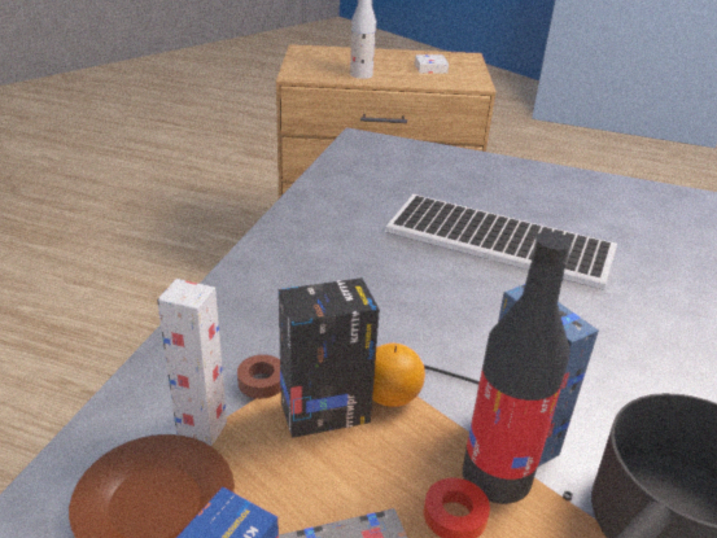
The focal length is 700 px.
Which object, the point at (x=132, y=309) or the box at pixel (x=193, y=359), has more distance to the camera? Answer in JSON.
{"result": "point at (x=132, y=309)"}

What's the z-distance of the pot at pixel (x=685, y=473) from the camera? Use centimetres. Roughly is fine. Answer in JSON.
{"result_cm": 78}

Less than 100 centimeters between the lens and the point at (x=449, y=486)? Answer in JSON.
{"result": true}

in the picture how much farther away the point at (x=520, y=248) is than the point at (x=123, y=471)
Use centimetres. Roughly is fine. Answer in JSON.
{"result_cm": 40}

